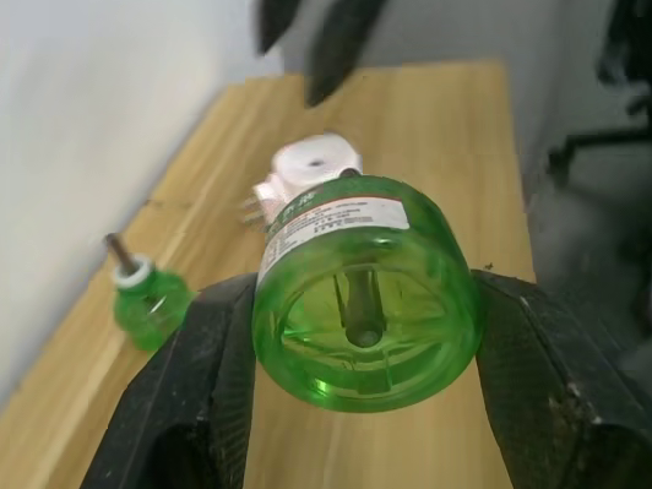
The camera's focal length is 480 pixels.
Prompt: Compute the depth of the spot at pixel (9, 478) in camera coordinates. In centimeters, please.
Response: I'd say 25.1 cm.

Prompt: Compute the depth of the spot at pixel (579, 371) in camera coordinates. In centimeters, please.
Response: I'd say 6.1 cm.

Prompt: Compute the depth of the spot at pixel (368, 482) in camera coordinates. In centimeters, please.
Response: I'd say 20.9 cm.

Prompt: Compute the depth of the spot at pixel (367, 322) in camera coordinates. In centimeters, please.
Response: I'd say 9.0 cm.

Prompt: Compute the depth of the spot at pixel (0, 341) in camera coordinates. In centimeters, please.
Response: I'd say 28.4 cm.

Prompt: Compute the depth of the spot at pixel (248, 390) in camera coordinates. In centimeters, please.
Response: I'd say 8.5 cm.

